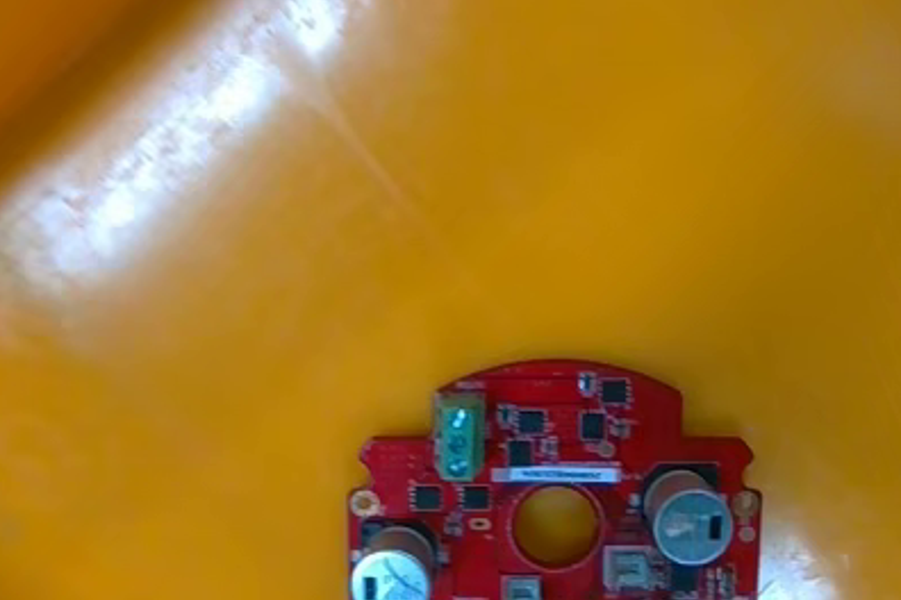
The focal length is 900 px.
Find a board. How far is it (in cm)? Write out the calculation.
Pixel: (556, 553)
Opposite edges: (349, 554), (756, 554)
Apparent size = 756 − 349 = 407 px
Real size ≈ 9.1 cm
Distance = focal length × real size ÷ apparent size = 900 × 9.1 ÷ 407 = 20.1 cm
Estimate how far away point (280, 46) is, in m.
0.175
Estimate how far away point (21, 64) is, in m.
0.163
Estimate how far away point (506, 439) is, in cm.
19.3
